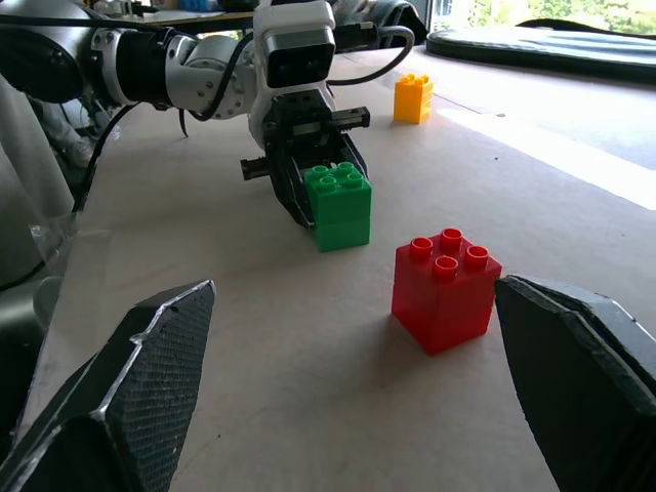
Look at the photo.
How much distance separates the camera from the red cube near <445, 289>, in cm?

15.4 centimetres

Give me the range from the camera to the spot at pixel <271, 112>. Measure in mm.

283 millimetres

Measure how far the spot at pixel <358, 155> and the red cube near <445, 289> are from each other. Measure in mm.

156 millimetres

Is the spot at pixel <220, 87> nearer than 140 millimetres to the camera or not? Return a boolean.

false

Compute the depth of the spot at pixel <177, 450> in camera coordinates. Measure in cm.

7.6 centimetres

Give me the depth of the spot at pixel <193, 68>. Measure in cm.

33.0 centimetres

